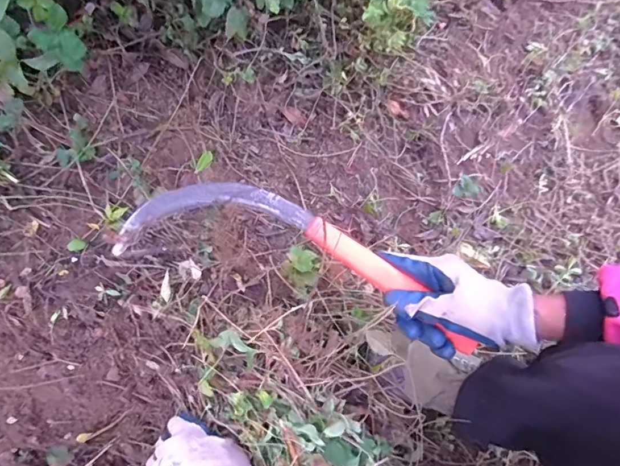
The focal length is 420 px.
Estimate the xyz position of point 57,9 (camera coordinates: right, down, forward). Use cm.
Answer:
(-20.2, -17.8, 33.5)

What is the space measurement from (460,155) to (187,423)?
0.512m

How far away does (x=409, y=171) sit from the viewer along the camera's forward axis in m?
0.615

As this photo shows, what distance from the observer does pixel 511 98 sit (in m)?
0.696

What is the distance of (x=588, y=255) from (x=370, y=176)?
358 millimetres

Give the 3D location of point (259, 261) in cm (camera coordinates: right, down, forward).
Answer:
(-6.2, 3.5, 50.8)

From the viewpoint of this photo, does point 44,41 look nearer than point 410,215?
Yes

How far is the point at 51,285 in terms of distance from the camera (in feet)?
1.487

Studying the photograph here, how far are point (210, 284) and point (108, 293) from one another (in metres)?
0.110

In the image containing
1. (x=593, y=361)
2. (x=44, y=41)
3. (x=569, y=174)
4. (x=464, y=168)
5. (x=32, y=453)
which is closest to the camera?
(x=593, y=361)

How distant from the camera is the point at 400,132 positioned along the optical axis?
61.3 cm

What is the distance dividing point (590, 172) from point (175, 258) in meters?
0.668

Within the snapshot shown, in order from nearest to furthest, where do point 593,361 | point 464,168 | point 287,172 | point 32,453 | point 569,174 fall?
point 593,361, point 32,453, point 287,172, point 464,168, point 569,174

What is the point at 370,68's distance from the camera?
57.0cm

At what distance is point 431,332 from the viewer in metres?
0.396

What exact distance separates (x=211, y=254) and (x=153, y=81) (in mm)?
229

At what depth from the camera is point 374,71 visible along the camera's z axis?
57.6 centimetres

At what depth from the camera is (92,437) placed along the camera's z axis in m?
0.420

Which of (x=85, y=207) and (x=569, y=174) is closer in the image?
(x=85, y=207)

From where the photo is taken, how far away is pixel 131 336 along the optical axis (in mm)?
454

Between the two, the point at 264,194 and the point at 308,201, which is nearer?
the point at 264,194

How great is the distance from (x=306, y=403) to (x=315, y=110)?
39.6 centimetres

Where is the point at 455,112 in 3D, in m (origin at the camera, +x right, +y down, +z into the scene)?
(0.212, -0.176, 0.631)
